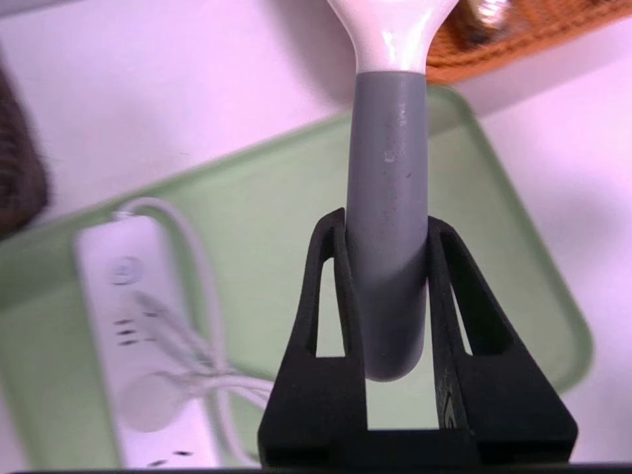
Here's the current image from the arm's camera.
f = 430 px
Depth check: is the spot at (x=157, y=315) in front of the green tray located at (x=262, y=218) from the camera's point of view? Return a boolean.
True

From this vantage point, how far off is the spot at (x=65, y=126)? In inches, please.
Close to 13.1 in.

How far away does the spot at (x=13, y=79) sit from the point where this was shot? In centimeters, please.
Approximately 33.7 cm.

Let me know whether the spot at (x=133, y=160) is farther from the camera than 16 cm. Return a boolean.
True

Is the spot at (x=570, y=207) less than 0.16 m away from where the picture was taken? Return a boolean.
False

